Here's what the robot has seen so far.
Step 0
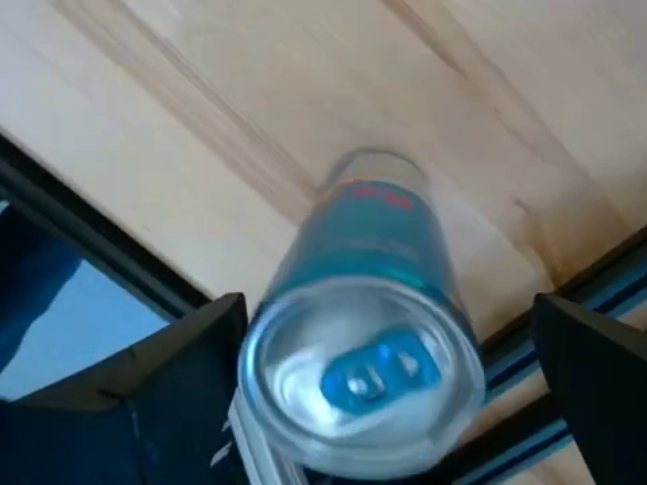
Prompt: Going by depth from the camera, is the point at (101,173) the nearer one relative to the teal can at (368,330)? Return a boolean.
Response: False

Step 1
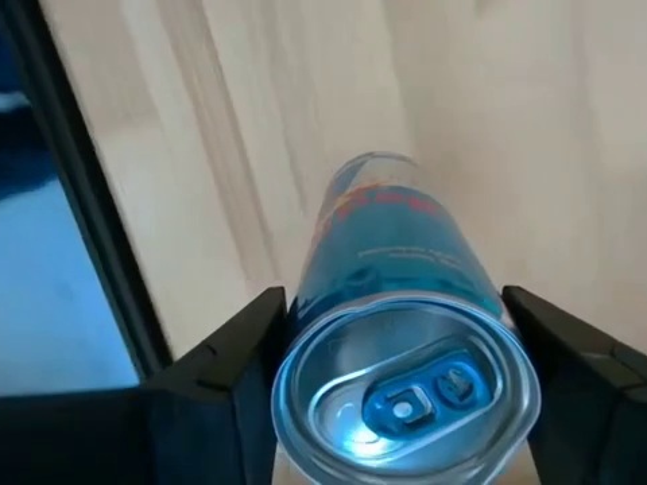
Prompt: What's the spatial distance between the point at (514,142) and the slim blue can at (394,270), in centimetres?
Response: Around 18.5 cm.

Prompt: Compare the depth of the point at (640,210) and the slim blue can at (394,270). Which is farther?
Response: I think the point at (640,210).

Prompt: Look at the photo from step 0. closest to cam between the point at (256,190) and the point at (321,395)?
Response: The point at (321,395) is closest.

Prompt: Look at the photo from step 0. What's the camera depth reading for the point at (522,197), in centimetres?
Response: I'd estimate 20.7 cm.

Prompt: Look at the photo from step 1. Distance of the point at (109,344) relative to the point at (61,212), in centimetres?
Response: Roughly 36.4 cm.

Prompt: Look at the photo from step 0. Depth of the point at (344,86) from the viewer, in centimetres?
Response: I'd say 19.8 cm.

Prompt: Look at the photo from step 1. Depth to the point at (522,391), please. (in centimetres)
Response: Depth: 8.0 cm.

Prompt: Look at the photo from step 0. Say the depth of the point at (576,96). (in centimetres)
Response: 18.5 cm.

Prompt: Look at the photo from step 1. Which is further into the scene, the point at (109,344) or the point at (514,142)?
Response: The point at (109,344).

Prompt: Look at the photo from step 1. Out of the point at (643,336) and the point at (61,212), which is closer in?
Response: The point at (643,336) is nearer.

